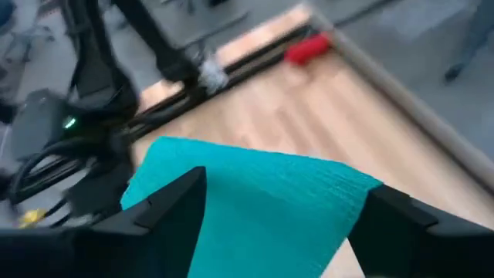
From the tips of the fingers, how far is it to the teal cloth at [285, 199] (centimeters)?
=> The teal cloth at [285, 199] is 1.3 cm away.
